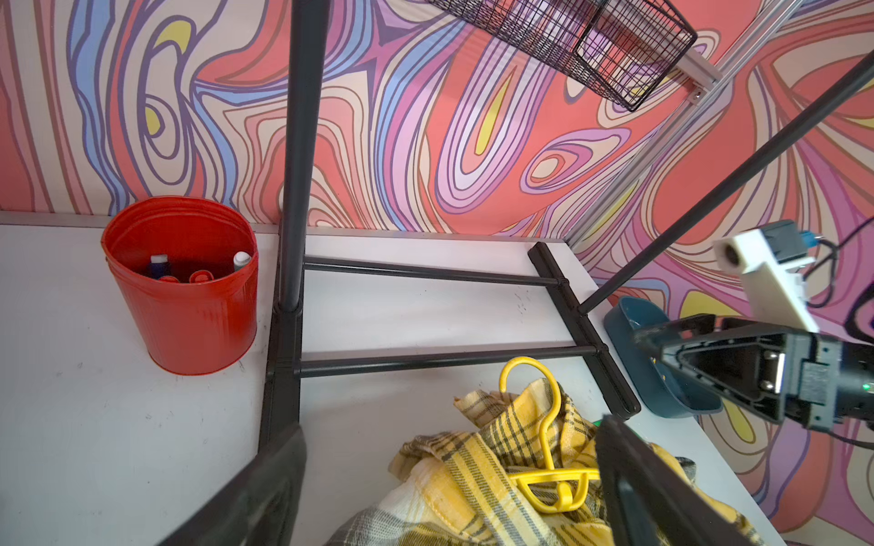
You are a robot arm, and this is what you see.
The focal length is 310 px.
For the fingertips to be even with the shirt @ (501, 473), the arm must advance 2.1 inches.
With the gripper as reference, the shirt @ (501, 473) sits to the right.
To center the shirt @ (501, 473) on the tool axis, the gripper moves 1.6 inches right and 4.2 inches down.
